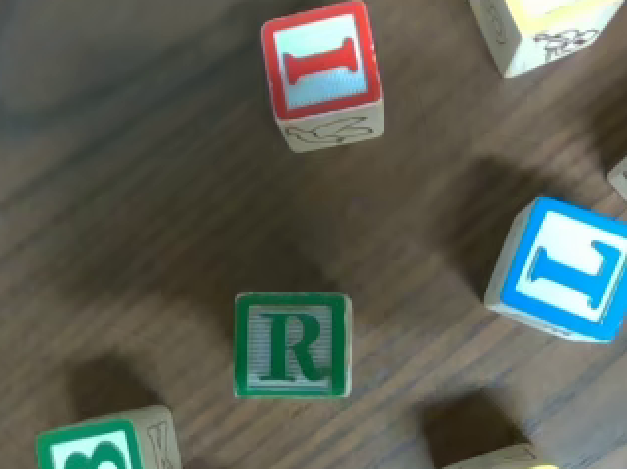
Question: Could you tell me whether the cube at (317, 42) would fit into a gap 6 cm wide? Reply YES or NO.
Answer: YES

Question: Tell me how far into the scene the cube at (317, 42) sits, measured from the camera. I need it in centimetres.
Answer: 17.3 cm

